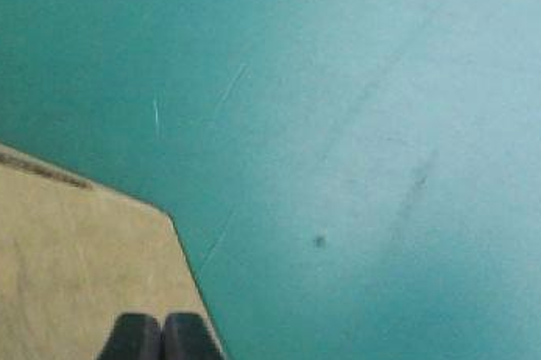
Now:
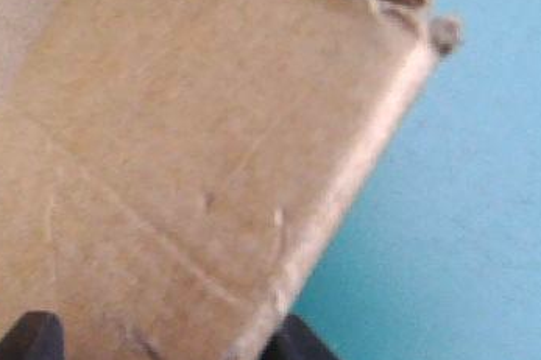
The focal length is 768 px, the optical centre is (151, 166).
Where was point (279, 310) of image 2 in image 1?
moved
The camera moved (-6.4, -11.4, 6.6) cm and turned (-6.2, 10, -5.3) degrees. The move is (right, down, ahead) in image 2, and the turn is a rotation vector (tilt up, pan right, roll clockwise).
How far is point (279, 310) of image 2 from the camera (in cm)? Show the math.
Match in image 1: it moved, so can't triangulate
Depth ≈ 10.8 cm
